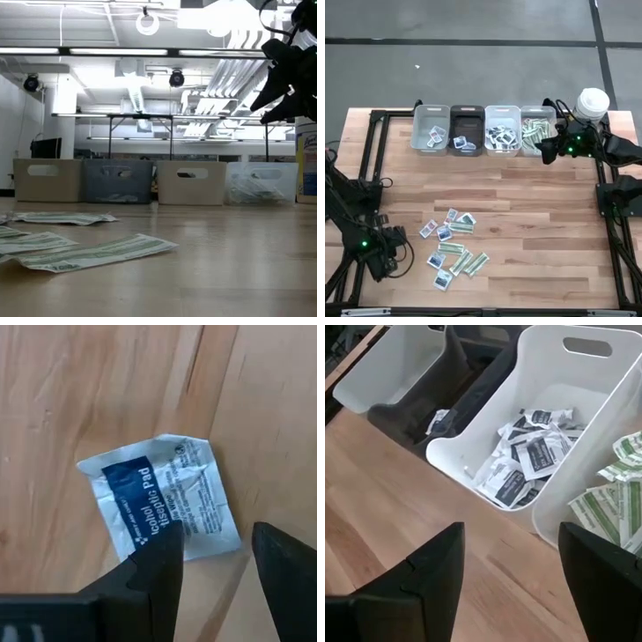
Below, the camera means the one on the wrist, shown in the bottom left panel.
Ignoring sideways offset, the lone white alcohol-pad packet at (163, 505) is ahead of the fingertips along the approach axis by 0.4 inches.
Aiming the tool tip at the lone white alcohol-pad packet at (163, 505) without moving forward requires 0.9 inches to the left and 0.3 inches up.
